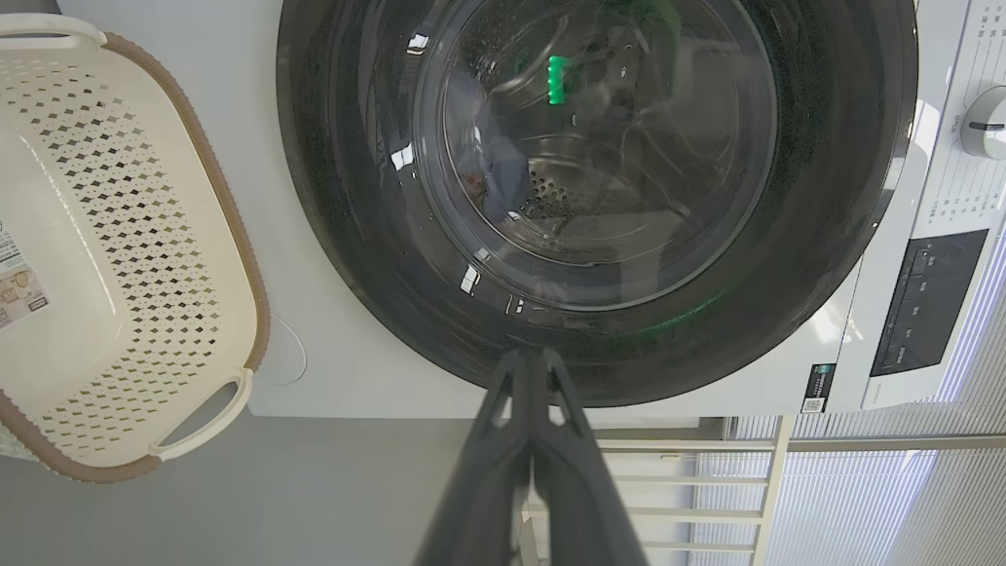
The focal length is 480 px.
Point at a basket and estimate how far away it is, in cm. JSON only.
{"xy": [96, 304], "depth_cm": 41.0}
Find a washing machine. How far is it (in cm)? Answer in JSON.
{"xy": [637, 153], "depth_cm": 40.0}
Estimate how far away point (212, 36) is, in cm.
35.8
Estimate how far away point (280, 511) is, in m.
0.65
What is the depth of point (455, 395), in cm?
50.6
